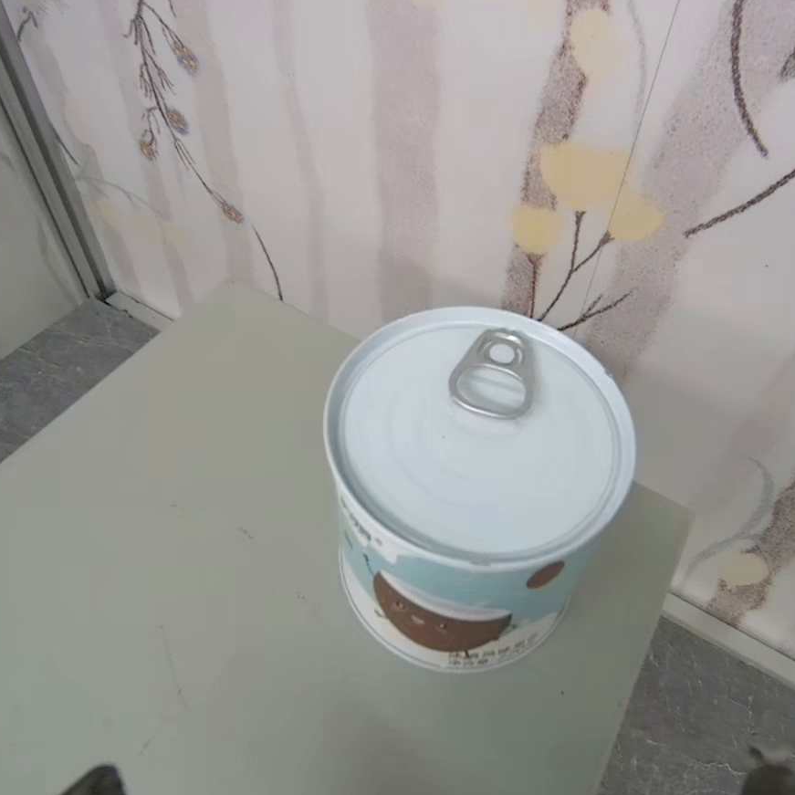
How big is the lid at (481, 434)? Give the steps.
Physical span ~ 7.5 cm
Edge pixels: (326, 434), (632, 434)
Span in pixels = 632 - 326 = 306 px
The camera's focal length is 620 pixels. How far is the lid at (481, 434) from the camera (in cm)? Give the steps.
Distance = focal length * physical span / span in pixels = 620 * 7.5 / 306 = 15.2 cm
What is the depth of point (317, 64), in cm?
45.7
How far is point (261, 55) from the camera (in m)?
0.47
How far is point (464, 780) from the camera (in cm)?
16.2
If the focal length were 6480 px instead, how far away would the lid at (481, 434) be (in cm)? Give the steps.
Distance = focal length * physical span / span in pixels = 6480 * 7.5 / 306 = 158.8 cm
